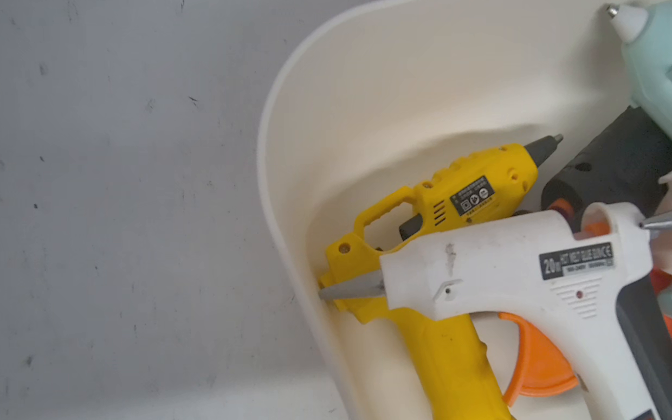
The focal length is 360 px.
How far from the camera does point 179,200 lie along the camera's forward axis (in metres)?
0.181

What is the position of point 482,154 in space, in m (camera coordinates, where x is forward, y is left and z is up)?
(0.154, -0.064, 0.022)

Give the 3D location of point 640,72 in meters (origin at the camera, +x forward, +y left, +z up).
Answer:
(0.146, -0.132, 0.056)

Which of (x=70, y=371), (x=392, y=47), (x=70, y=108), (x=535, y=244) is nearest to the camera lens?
(x=535, y=244)

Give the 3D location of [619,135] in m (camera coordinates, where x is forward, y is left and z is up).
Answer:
(0.150, -0.127, 0.032)

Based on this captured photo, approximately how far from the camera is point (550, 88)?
0.581 feet

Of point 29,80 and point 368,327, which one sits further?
point 29,80

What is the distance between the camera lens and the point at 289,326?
0.169m

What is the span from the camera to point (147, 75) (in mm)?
196

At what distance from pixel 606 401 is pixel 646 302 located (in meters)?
0.039

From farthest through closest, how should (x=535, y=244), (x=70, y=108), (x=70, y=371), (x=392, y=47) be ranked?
(x=70, y=108) > (x=70, y=371) > (x=392, y=47) > (x=535, y=244)

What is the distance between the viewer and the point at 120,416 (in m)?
0.159

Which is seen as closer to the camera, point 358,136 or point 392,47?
point 392,47

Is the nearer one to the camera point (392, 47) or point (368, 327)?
point (392, 47)

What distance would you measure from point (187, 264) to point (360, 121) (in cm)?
9.8

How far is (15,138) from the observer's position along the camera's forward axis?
186 mm

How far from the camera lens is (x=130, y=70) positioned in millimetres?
196

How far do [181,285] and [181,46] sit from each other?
0.109 meters

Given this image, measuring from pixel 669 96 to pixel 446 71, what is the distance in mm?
95

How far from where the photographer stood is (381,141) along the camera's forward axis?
17.7cm

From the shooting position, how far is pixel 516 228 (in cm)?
11.7

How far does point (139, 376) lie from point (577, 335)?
0.578ft

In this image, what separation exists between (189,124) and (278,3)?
77 mm
